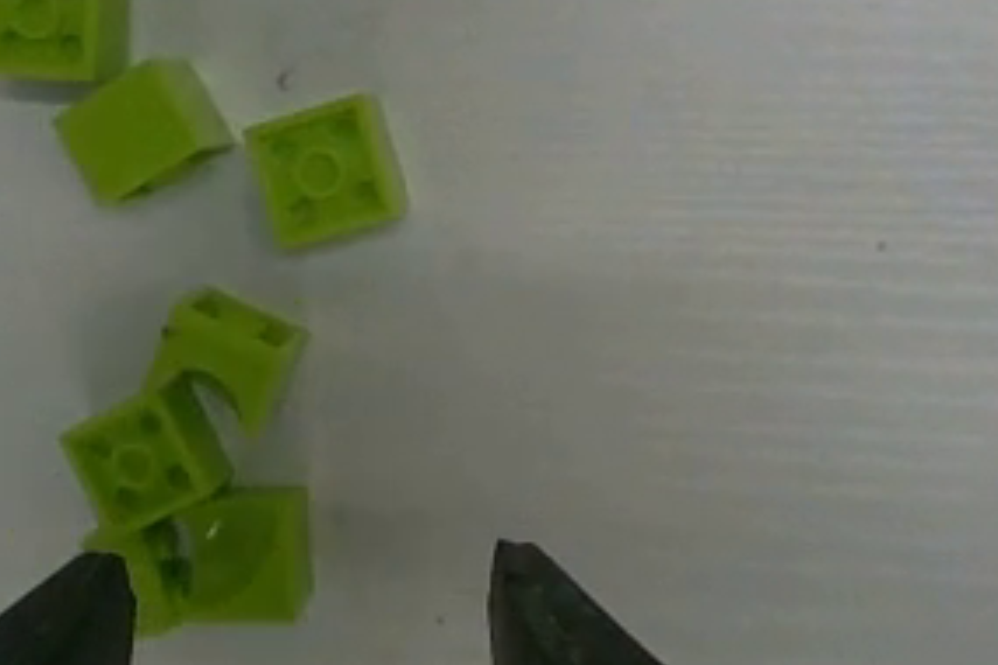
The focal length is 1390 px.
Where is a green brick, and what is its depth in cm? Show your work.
Position in the image: (330, 176)
Endpoints: (264, 192), (395, 152)
Size in the image = sqrt((395 - 264)^2 + (192 - 152)^2) = 137 px
Physical size ≈ 1.7 cm
Depth = focal length * physical size / size in the image = 1390 * 1.7 / 137 = 17.2 cm
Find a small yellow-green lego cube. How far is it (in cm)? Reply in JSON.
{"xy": [50, 1], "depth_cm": 17.2}
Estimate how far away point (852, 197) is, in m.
0.17
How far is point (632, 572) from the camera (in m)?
0.19
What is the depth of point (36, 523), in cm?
20.3
